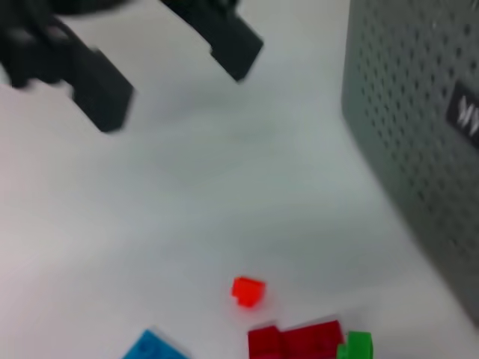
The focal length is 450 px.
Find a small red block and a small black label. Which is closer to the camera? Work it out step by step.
Small red block: pixel (248, 291), depth ≈ 25.0 cm
Small black label: pixel (462, 111), depth ≈ 20.0 cm
Comparison: 20.0 < 25.0
Closer: small black label
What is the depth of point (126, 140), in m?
0.347
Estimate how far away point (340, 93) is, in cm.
36.5
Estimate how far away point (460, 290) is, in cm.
24.3
